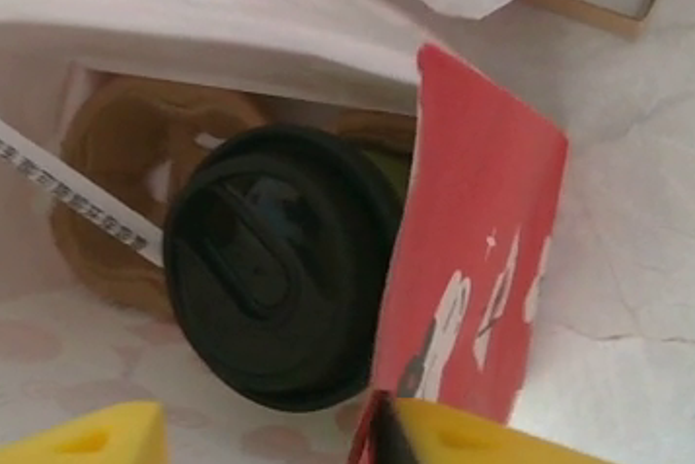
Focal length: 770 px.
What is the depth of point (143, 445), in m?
0.078
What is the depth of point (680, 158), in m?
0.295
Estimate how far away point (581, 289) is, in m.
0.311
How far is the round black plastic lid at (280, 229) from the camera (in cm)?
24.0
